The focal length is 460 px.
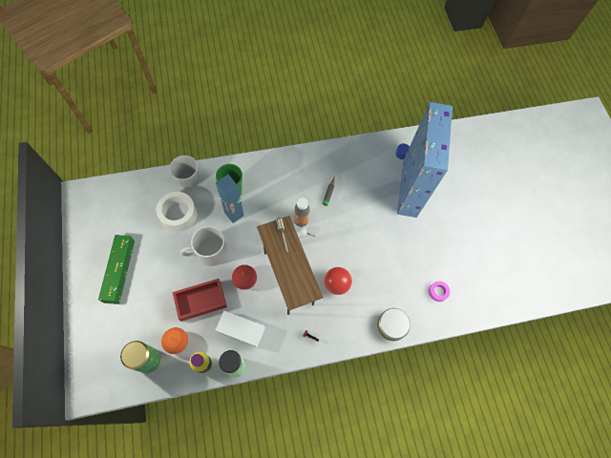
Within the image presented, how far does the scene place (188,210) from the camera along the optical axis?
1321 mm

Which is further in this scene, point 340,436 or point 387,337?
point 340,436

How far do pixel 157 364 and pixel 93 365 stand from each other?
0.562 feet

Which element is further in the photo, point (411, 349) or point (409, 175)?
point (411, 349)

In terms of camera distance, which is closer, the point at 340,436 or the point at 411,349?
the point at 340,436

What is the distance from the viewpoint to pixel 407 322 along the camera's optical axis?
1.236 m

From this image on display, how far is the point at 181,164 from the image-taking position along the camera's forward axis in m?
1.377

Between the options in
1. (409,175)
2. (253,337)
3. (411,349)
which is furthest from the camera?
(411,349)

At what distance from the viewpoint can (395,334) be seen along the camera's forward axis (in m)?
1.224

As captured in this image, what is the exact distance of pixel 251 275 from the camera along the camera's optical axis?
1.246 meters

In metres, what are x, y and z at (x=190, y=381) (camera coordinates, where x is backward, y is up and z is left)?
(-1.193, -0.393, 0.297)

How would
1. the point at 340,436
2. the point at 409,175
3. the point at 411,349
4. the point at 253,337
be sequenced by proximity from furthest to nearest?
the point at 411,349
the point at 340,436
the point at 409,175
the point at 253,337

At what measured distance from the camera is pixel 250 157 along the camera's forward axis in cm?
144.9

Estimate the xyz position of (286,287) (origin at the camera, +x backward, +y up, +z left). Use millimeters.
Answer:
(-1132, -144, 46)

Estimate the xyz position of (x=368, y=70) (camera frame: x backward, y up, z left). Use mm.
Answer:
(-2508, 863, -345)

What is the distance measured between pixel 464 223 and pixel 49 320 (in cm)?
117.1

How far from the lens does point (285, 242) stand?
3.830 ft

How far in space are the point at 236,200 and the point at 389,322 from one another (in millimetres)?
525

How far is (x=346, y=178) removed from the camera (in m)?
1.434

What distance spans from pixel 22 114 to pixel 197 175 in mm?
1520

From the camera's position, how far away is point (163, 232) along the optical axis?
1.344 m

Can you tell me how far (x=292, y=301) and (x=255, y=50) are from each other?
1.841m

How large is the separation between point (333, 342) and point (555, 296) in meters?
0.650
